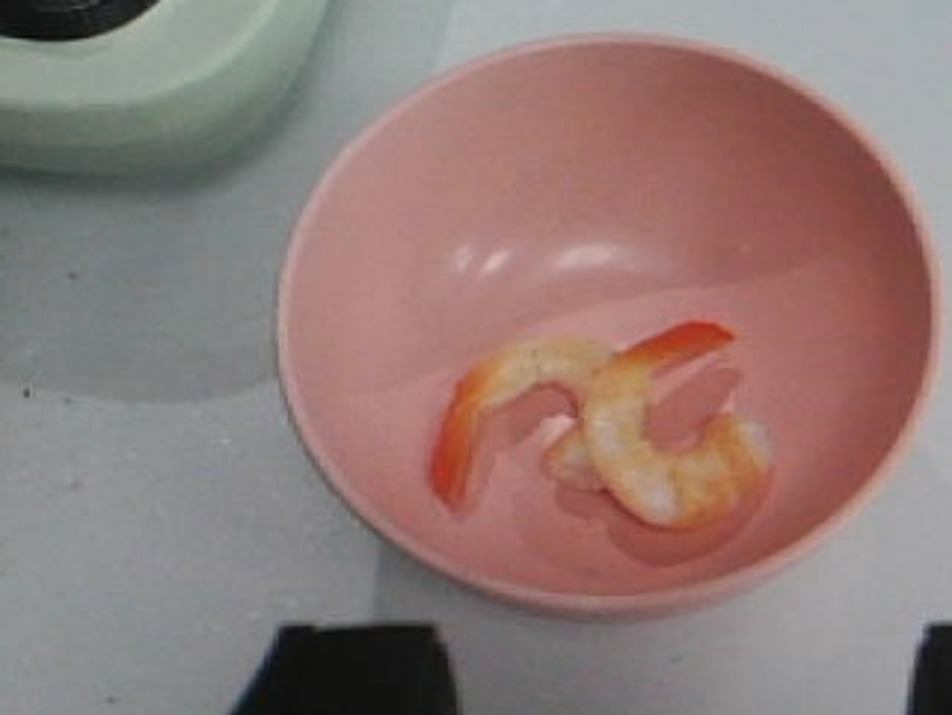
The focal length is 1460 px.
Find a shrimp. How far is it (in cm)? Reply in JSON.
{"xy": [562, 360], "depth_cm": 33.6}
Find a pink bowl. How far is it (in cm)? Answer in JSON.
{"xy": [615, 188], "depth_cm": 34.2}
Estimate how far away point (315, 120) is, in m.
0.389
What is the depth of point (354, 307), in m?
0.312
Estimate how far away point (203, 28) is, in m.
0.329
